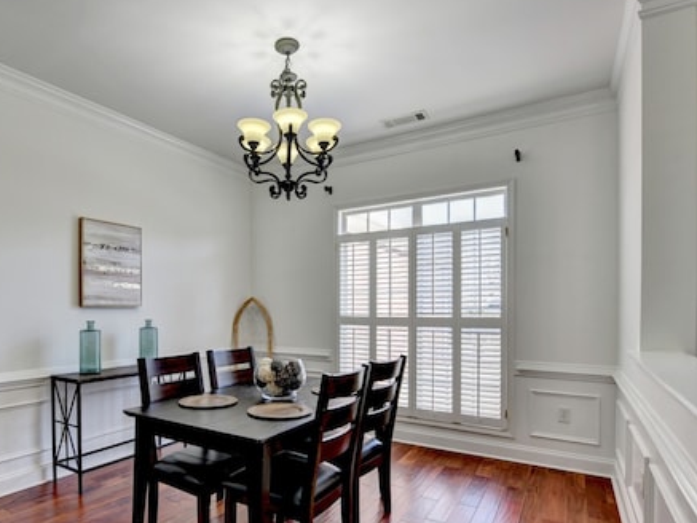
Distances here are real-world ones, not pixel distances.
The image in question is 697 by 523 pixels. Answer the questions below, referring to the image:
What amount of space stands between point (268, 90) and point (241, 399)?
7.09ft

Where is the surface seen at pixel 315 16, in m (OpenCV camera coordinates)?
(-0.19, -1.30, 2.50)

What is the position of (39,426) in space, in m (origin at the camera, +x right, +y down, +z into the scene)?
(-2.17, 1.16, 2.93)

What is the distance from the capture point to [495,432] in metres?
3.70

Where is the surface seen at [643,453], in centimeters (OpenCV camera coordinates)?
(128, 84, 206)

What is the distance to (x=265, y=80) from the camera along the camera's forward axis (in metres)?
3.16

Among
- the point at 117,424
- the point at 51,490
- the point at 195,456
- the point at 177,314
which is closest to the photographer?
the point at 195,456

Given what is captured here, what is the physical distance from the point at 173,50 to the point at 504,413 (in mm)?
3513

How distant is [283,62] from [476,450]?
3.29m

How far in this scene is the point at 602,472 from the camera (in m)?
3.36

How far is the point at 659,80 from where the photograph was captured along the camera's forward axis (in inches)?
93.4

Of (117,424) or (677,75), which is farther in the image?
(117,424)

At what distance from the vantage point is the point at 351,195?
4.54 metres

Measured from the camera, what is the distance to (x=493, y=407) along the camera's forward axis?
371 cm

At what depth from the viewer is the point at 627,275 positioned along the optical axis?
2895mm

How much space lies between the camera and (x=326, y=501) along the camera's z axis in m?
2.03

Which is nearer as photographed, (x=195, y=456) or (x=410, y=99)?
(x=195, y=456)

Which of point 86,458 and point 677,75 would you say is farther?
point 86,458

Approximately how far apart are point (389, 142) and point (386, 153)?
0.10 meters

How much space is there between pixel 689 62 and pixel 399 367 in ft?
6.63

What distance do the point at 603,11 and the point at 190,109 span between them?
275 cm

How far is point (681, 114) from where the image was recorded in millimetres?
2326

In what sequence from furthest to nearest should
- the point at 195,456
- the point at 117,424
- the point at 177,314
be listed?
the point at 177,314 > the point at 117,424 > the point at 195,456
